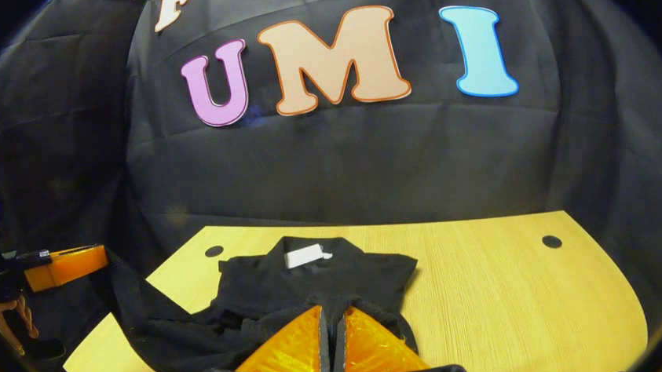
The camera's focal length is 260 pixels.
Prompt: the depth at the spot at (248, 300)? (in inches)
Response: Roughly 14.1 in.

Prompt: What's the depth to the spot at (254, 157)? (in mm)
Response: Estimated at 711 mm.

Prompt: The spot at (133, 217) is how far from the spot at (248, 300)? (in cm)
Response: approx 73.8 cm

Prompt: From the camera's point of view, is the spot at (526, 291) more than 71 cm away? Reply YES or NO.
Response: NO

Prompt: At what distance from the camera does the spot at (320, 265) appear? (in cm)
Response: The camera is 43.8 cm from the spot at (320, 265).

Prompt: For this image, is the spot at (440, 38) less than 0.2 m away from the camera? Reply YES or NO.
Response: NO

